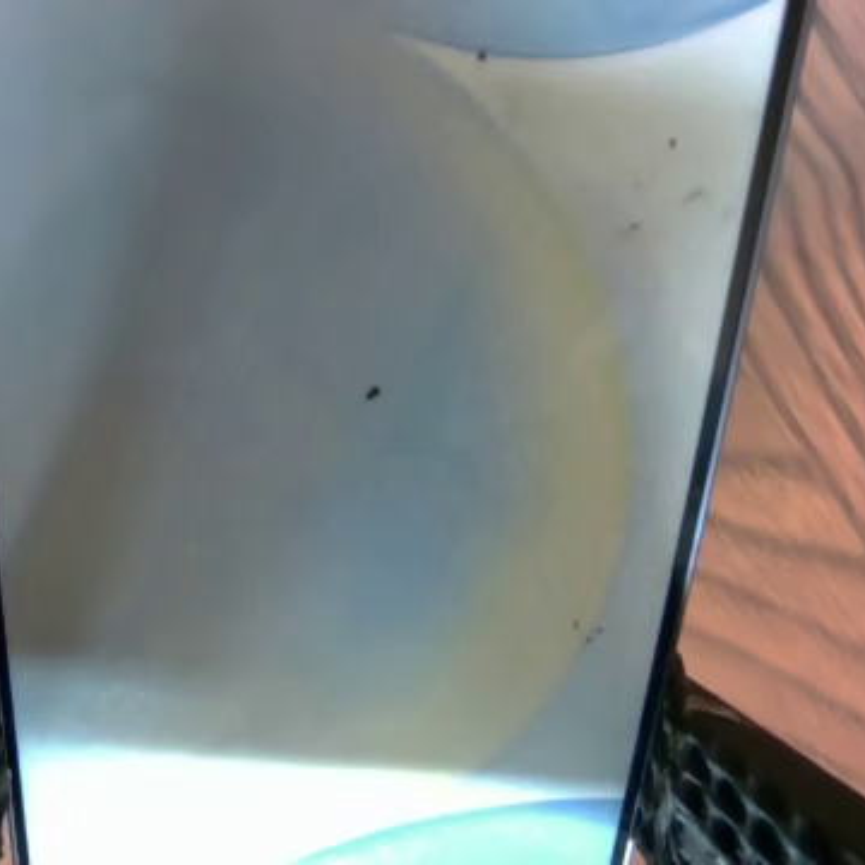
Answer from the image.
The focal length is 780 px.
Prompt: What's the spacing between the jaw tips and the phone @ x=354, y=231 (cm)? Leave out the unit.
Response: 5.7

